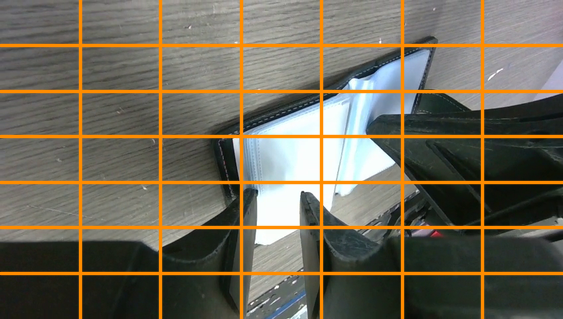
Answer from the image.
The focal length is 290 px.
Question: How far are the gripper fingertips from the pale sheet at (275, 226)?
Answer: 4 centimeters.

